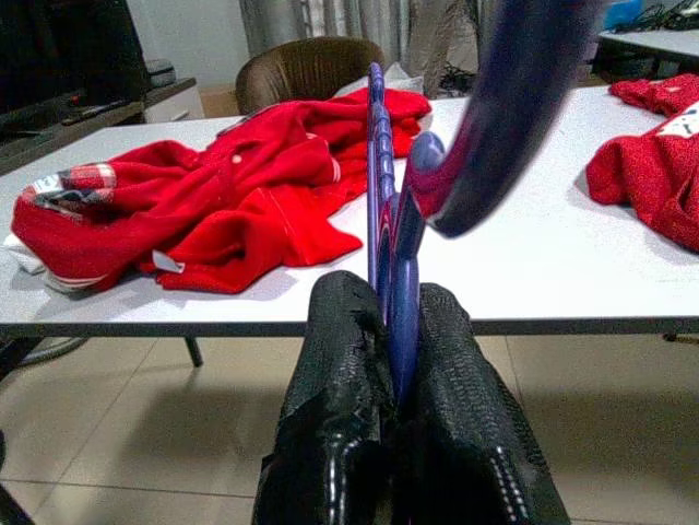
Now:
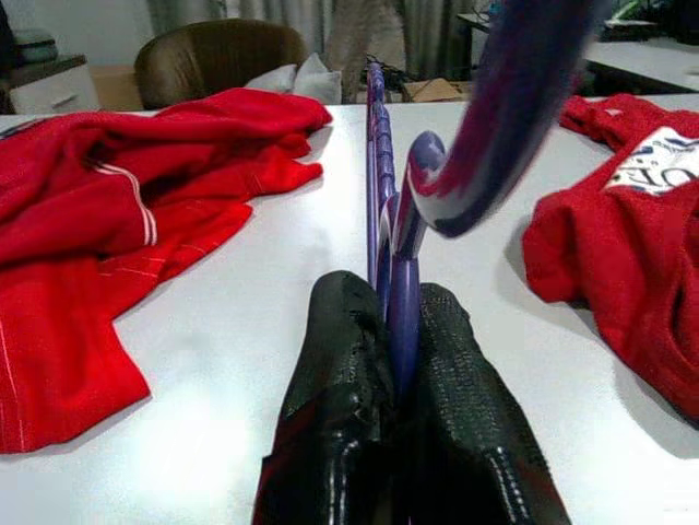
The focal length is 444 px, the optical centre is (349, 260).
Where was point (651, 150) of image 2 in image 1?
[695, 111]
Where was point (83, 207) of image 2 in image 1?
[307, 153]
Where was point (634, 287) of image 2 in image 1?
[662, 188]
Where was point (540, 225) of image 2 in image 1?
[598, 158]
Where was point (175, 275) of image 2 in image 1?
[353, 198]
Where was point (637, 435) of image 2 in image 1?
[654, 257]
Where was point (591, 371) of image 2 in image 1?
[630, 234]
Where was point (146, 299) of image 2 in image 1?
[340, 211]
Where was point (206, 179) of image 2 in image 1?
[358, 146]
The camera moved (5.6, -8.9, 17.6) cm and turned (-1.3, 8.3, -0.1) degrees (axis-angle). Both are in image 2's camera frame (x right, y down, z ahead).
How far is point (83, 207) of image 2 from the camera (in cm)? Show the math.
In image 1: (307, 153)
Lens distortion: small
Corrected for the turn = (307, 153) rotated by (1.3, -8.3, 0.1) degrees = (240, 139)
Parallax in x = 240 - 83 = 157 px
Pixels from centre = 240 - 349 = -109 px
Depth = (focal length · move right - pixels from centre · move ahead) / parallax = (444 · 5.6 - (-109) · 17.6) / 157 = (2486.4 - (-1918.4)) / 157 = 4404.8 / 157 = 28.1 cm
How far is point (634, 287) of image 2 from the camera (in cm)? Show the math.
In image 1: (662, 188)
Lens distortion: small
Corrected for the turn = (662, 188) rotated by (1.3, -8.3, 0.1) degrees = (575, 185)
Parallax in y = 185 - 287 = -102 px
Pixels from centre = 185 - 260 = -75 px
Depth = (focal length · move down - pixels from centre · move ahead) / parallax = (444 · (-8.9) - (-75) · 17.6) / (-102) = (-3951.6 - (-1320)) / (-102) = -2631.6 / (-102) = 25.8 cm
